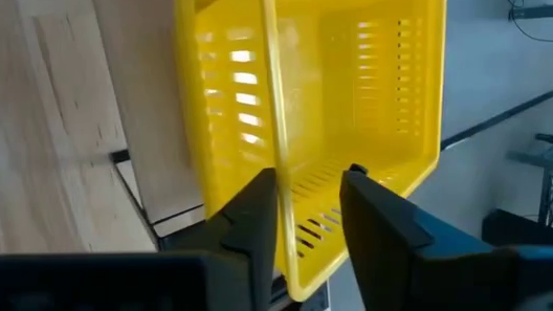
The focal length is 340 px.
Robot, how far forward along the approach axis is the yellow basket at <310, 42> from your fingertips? The yellow basket at <310, 42>: 12.6 cm.
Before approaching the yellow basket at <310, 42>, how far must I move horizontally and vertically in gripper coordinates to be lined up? It's 1.0 cm right and 2.8 cm up in the gripper's frame.
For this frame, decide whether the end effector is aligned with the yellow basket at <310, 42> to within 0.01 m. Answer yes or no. no
